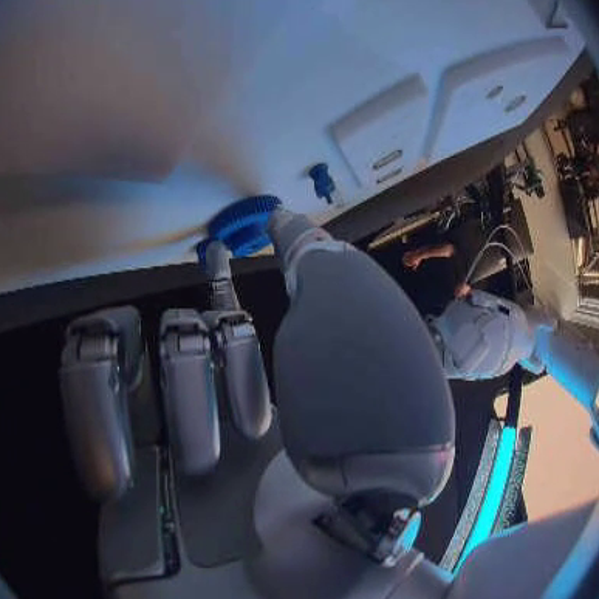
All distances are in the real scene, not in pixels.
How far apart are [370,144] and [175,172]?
10.6 centimetres

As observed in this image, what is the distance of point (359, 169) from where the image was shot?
136mm

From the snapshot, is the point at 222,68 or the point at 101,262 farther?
the point at 101,262

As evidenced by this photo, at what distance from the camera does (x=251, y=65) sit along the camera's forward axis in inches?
1.84

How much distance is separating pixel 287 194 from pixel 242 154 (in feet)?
0.216

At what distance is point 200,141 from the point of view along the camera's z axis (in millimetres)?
66

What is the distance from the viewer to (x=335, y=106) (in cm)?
7.8

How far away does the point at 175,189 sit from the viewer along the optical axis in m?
0.085

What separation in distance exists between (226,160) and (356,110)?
2.64 inches

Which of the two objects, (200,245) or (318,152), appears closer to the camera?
(318,152)

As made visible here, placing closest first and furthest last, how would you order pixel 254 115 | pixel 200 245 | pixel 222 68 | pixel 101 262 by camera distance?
1. pixel 222 68
2. pixel 254 115
3. pixel 101 262
4. pixel 200 245

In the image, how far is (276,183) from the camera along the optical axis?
0.418 feet

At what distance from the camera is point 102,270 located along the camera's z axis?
109 mm

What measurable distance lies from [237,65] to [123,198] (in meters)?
0.069

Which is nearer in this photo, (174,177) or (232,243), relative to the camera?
(174,177)

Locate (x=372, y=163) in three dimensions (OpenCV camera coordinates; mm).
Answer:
(53, -76, 132)

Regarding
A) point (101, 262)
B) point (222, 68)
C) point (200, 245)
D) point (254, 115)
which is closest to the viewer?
point (222, 68)

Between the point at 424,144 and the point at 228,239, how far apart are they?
6.55 inches

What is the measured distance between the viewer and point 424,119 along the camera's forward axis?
0.097 m

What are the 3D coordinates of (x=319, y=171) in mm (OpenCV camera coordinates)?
(14, -67, 127)

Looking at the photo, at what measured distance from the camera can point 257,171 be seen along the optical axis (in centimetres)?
10.6

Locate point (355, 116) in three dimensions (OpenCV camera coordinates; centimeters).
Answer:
(3.0, -7.2, 8.8)

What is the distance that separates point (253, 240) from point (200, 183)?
0.062 m
